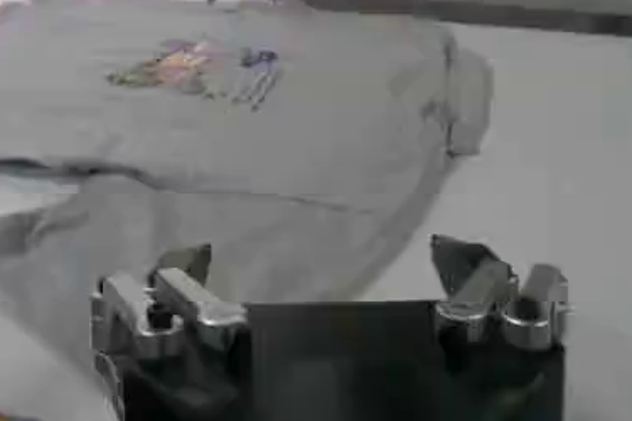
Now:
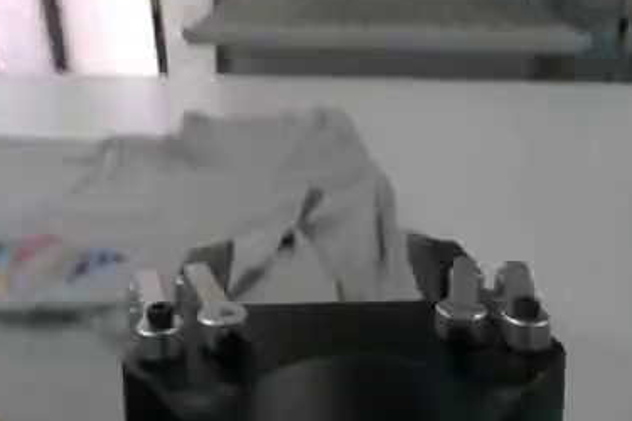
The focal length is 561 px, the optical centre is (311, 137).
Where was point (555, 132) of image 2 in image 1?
[613, 82]
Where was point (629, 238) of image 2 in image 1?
out of view
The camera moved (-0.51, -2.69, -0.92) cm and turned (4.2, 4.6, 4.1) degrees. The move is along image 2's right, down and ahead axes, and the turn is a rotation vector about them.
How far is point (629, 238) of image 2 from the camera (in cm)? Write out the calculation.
In image 1: out of view, so can't triangulate
Estimated depth: about 38.8 cm
